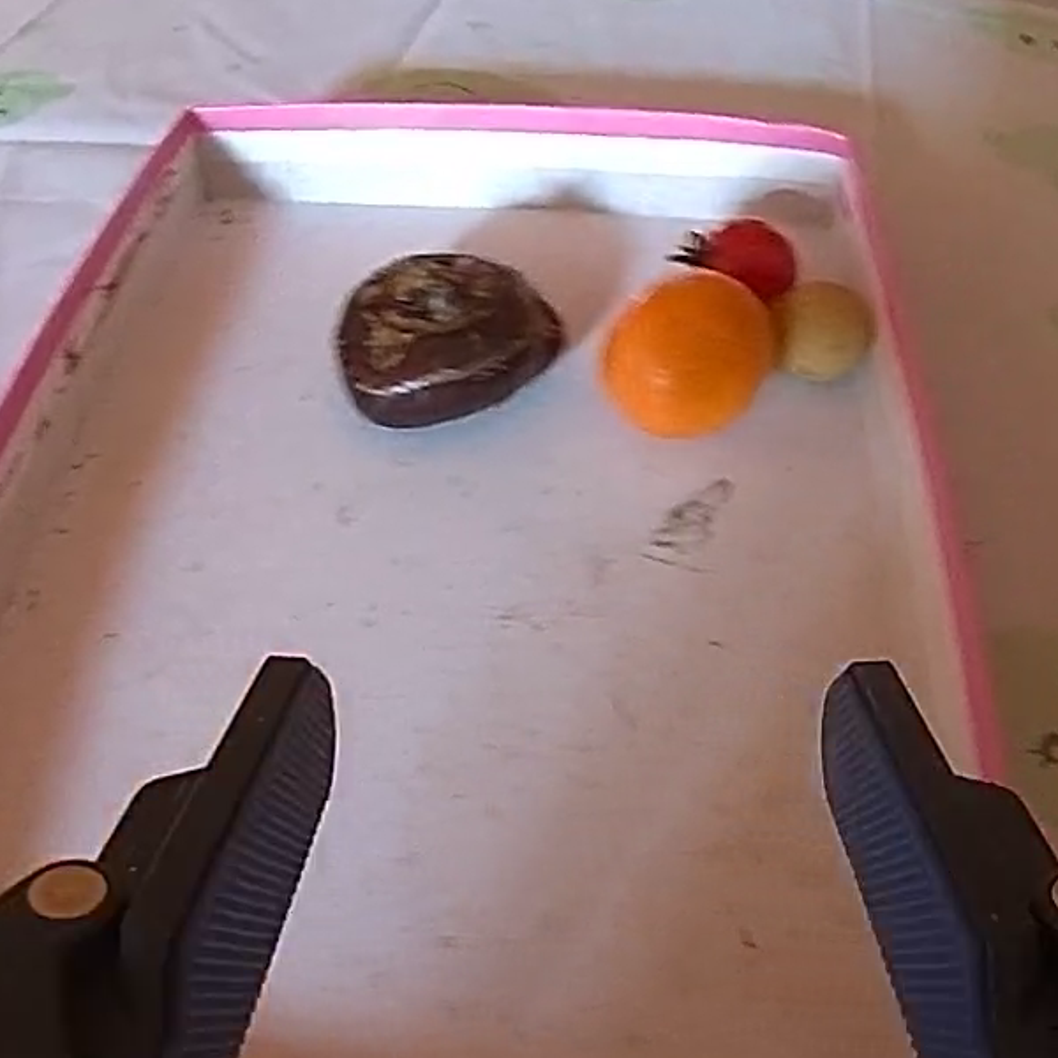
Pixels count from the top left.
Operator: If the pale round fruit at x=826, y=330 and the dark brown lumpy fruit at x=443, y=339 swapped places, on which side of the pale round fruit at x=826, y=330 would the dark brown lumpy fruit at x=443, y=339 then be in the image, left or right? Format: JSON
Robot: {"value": "right"}
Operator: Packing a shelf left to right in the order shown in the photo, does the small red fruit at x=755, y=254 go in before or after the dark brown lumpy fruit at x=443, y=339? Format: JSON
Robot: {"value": "after"}
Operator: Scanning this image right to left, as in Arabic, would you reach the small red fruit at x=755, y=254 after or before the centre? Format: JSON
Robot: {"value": "before"}
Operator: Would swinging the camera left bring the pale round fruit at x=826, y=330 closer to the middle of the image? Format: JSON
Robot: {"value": "no"}
